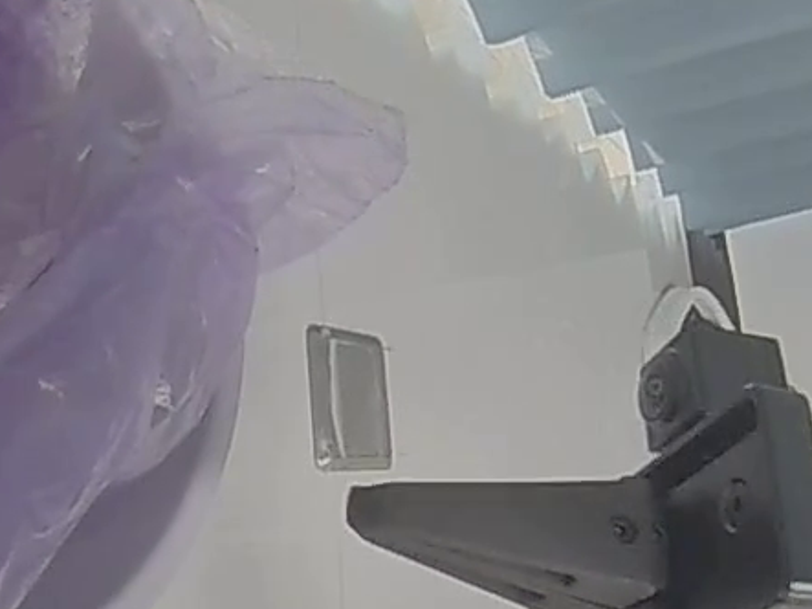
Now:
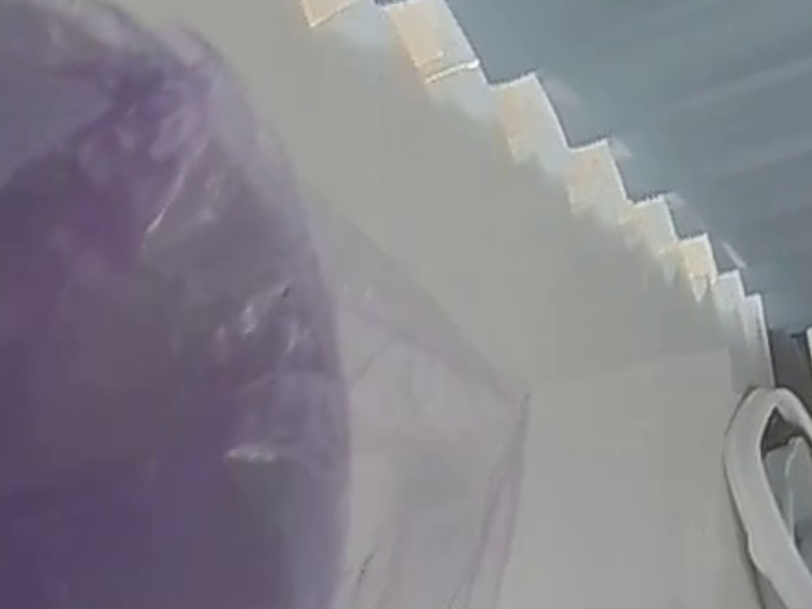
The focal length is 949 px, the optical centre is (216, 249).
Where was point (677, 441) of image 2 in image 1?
[595, 337]
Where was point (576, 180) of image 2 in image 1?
[494, 76]
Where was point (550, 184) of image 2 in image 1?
[468, 80]
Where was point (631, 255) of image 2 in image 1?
[550, 151]
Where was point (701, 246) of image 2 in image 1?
[619, 143]
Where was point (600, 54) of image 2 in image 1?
out of view
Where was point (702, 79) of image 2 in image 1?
out of view
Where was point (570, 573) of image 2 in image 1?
[490, 463]
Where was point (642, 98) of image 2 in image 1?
out of view
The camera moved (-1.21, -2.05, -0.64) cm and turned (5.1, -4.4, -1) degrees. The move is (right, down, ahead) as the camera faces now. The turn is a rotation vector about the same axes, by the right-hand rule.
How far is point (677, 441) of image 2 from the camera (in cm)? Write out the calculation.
In image 1: (595, 337)
Lens distortion: too large to triangulate
Estimated depth ≈ 125.5 cm
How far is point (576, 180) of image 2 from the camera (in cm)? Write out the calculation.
In image 1: (494, 76)
Lens distortion: too large to triangulate
Estimated depth ≈ 119.2 cm
